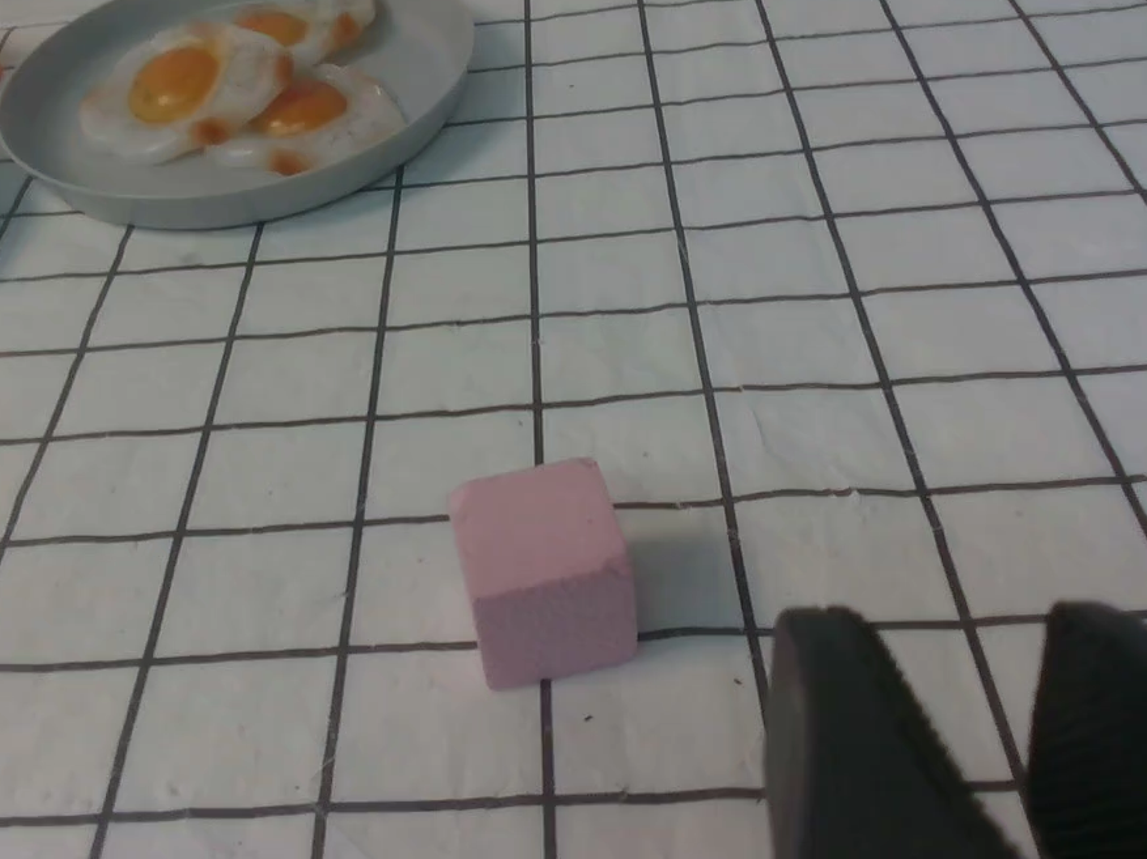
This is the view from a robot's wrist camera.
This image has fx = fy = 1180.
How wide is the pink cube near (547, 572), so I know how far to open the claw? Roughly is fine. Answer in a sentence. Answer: I'd estimate 3 cm.
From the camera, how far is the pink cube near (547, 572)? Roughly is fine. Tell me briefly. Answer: Close to 25 cm.
